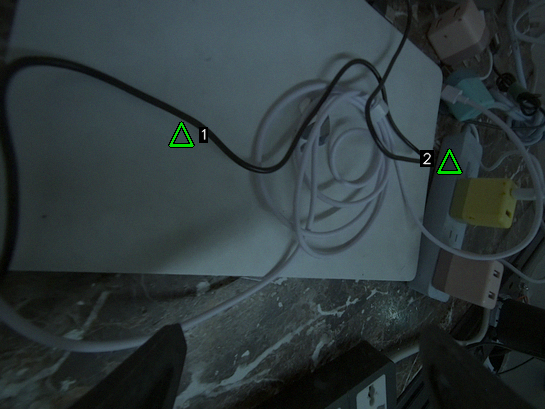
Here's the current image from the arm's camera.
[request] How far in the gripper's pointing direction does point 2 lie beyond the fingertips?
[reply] Roughly 197 mm.
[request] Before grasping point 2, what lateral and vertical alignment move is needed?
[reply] Right: 168 mm / up: 3 mm.
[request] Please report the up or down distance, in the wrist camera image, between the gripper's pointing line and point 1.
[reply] Up: 58 mm.
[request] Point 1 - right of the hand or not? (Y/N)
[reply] N.
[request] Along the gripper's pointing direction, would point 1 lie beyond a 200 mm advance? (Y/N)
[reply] N.
